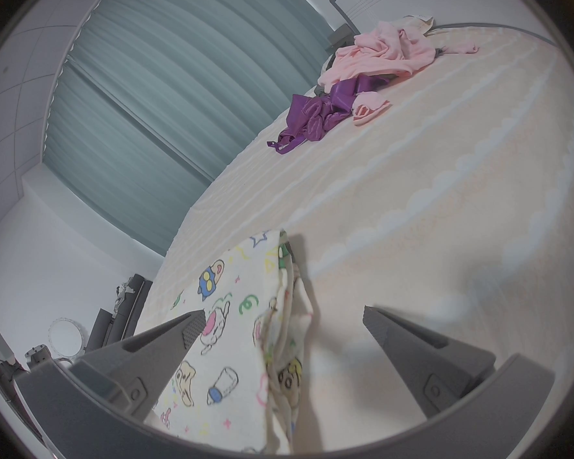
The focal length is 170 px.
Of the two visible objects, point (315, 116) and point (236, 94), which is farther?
point (236, 94)

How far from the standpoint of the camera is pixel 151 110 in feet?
3.22

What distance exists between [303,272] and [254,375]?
94mm

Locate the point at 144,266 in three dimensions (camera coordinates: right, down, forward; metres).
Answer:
(-1.928, 0.508, 1.794)

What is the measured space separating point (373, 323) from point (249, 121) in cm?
151.8

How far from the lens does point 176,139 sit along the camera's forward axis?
1196 mm

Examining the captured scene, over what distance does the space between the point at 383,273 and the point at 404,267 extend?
0.048 feet

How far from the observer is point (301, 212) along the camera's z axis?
20.6 cm

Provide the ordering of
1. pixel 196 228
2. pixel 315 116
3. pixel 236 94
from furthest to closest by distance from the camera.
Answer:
1. pixel 236 94
2. pixel 196 228
3. pixel 315 116

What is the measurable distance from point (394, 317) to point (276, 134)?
2.232 ft

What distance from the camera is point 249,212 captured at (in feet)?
1.05

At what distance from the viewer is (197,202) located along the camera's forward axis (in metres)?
1.20

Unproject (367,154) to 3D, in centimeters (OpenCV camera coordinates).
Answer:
(9.8, -9.0, 18.2)

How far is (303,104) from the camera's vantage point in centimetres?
29.1

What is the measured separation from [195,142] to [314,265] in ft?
5.23

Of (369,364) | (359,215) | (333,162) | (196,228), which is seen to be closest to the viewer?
(369,364)

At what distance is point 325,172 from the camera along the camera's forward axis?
0.22 metres

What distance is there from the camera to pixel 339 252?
0.456 feet

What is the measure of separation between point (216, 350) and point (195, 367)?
0.04 metres

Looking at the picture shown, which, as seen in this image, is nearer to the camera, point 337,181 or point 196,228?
point 337,181

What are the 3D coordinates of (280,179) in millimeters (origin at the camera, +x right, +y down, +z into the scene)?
(-12, -95, 309)

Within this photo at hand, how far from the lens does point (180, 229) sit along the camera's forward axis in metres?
1.08

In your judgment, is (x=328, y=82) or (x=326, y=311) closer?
(x=326, y=311)
